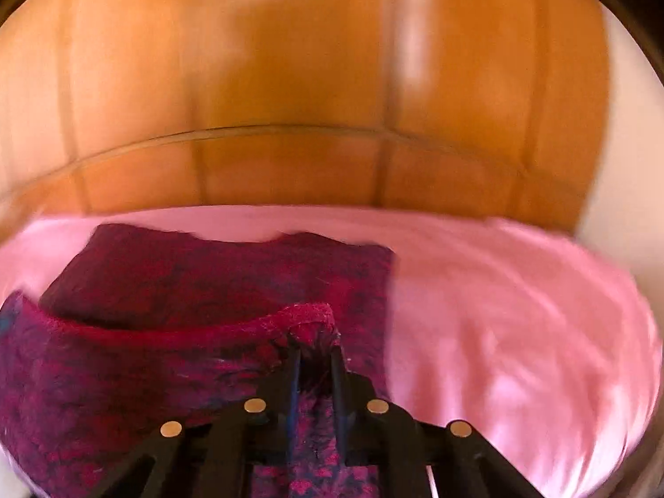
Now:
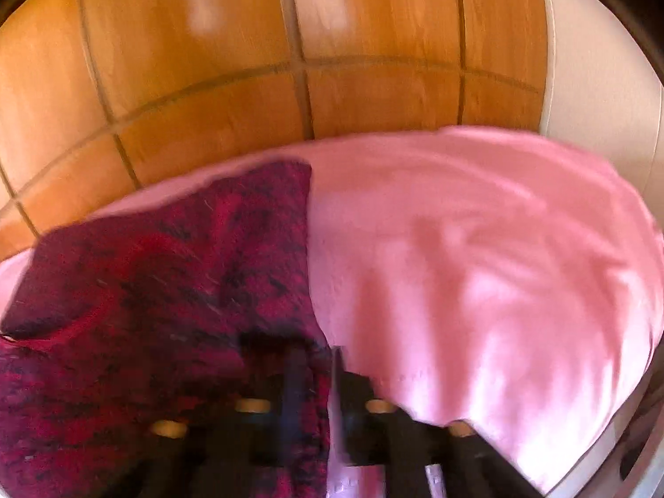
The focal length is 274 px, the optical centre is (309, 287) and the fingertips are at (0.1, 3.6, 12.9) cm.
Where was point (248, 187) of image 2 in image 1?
[352, 269]
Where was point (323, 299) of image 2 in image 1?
[392, 377]
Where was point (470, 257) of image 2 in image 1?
[497, 361]
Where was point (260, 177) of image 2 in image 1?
[360, 259]
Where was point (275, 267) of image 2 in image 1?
[367, 348]
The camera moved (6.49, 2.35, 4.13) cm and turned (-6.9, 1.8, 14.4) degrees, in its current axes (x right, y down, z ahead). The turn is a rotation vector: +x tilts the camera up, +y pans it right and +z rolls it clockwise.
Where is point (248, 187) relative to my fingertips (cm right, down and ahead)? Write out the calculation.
In image 1: (352, 269)
Lens distortion: small
Without the rotation = (352, 269) rotated by (6.9, -1.8, -14.4) degrees = (334, 227)
Shift in x = 334 - 248 = 86 px
Pixels from centre = 334 - 309 = 25 px
Depth = (focal length * move right - pixels from centre * move ahead) / shift = (274 * 6.49 - 25 * 4.13) / 86 = (1778.26 - 103.25) / 86 = 1675.01 / 86 = 19.5 cm
Right of the camera ≈ -4.7 cm
Down from the camera ≈ -7.6 cm
From the fingertips = (right, down, depth) - fingertips = (-4.7, -7.6, 19.5) - (0.1, 3.6, 12.9) = (-4.8, -11.2, 6.6) cm
If I closed now, would that point be between the fingertips? no
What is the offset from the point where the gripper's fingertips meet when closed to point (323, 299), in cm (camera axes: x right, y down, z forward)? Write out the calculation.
In image 1: (392, 377)
Lens distortion: too large to triangulate
Depth by eye ≈ 18.5 cm
Right of the camera = (x - centre x) * depth / focal length = (323 - 309) * 18.5 / 274 = 0.9 cm
Down from the camera = (y - centre y) * depth / focal length = (299 - 287) * 18.5 / 274 = 0.8 cm
From the fingertips = (right, down, depth) - fingertips = (0.9, 0.8, 18.5) - (0.1, 3.6, 12.9) = (0.8, -2.8, 5.6) cm
If I closed now, would that point be between the fingertips? no
